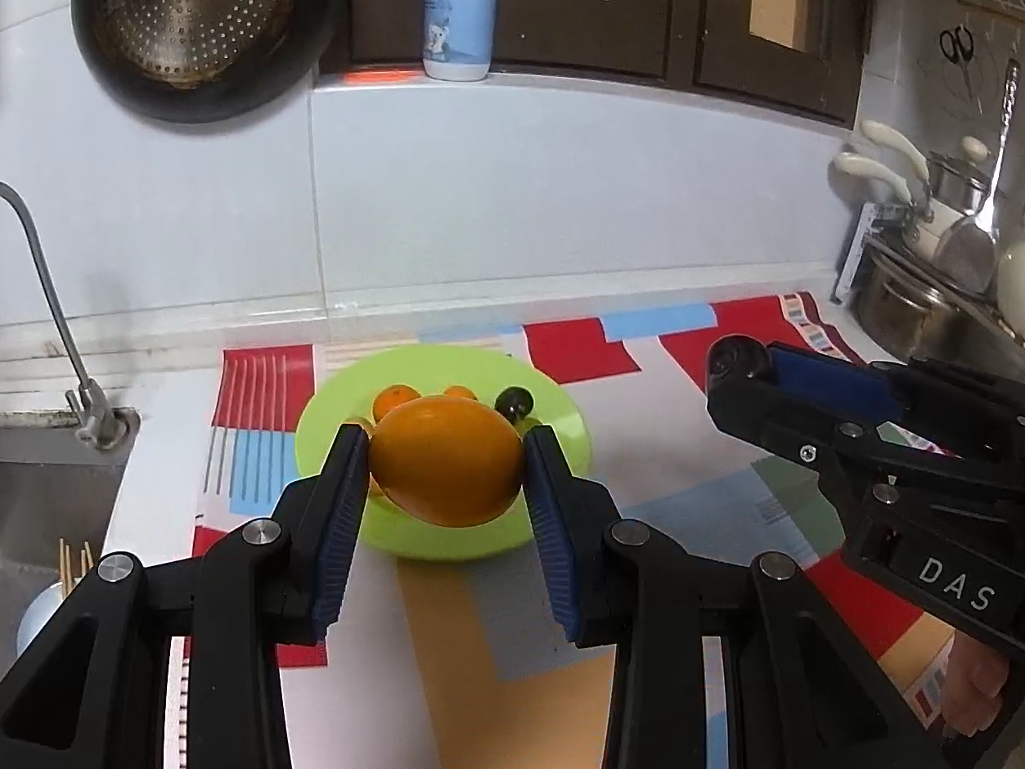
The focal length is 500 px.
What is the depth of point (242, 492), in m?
0.316
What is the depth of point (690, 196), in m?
0.475
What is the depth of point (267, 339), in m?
0.444
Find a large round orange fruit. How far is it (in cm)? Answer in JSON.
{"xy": [445, 461], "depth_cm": 10.5}
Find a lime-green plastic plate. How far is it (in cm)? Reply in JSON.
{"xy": [558, 411], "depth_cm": 38.4}
